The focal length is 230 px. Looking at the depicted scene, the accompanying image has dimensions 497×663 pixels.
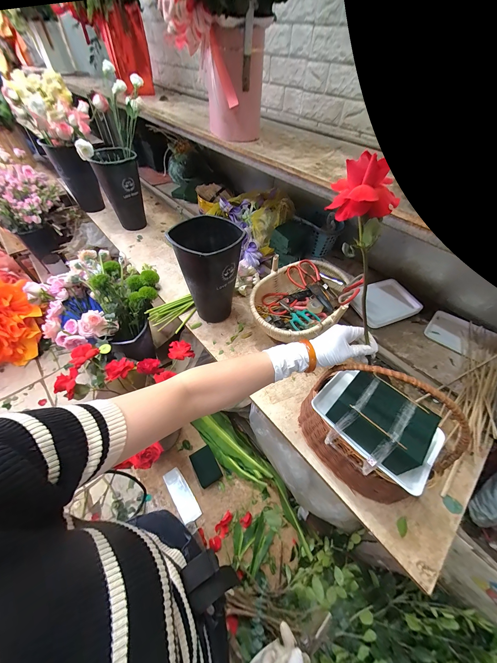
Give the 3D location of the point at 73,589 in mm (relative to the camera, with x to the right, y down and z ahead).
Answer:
(-113, 167, 150)

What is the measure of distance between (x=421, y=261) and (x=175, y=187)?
137.4cm

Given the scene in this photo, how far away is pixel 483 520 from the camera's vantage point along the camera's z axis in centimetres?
75.1

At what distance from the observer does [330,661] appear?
0.560 metres

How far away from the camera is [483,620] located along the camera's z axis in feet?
1.814

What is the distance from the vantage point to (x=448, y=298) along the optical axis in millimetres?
884

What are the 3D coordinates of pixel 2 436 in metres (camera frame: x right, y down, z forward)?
(-0.171, 0.073, 0.161)

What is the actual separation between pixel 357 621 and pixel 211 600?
25.13 inches

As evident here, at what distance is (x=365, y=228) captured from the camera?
31.2cm

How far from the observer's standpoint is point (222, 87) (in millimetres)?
686

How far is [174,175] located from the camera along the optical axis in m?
1.494

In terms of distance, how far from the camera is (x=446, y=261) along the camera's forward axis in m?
0.848

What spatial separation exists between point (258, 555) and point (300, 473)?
305mm

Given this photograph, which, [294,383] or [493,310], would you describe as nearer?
[294,383]

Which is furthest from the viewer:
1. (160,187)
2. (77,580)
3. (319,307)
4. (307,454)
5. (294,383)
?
(160,187)

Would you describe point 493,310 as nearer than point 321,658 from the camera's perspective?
No

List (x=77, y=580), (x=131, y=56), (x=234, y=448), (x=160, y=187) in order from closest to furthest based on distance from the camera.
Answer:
1. (x=77, y=580)
2. (x=234, y=448)
3. (x=131, y=56)
4. (x=160, y=187)

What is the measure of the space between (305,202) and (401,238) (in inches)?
19.11

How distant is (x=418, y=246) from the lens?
0.873m

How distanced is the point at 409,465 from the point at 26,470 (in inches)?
19.42

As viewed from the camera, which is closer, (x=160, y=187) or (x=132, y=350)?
(x=132, y=350)

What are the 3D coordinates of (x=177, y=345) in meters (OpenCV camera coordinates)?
(-0.236, 0.045, 0.773)

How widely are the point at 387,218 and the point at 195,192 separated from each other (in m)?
1.018
